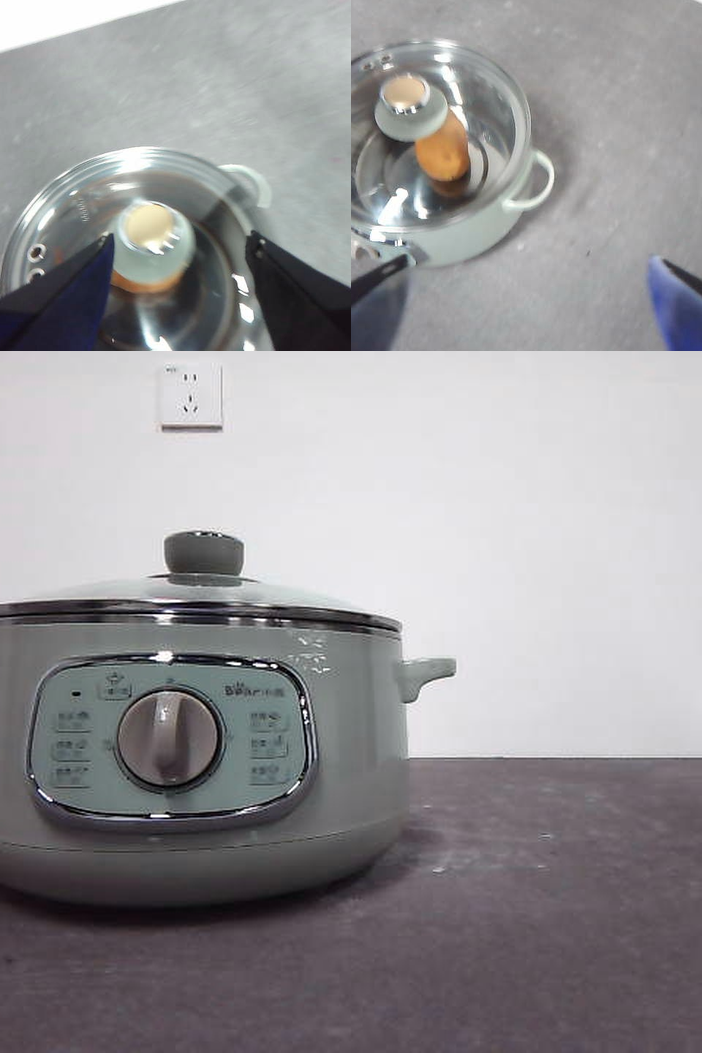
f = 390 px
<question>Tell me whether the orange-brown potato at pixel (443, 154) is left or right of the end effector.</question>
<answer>Left.</answer>
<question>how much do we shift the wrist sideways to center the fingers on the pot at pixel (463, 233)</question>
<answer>Left: 2.6 in.</answer>
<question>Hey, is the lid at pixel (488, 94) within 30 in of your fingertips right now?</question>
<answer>Yes.</answer>
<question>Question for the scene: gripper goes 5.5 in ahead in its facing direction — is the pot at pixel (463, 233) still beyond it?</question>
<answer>Yes.</answer>
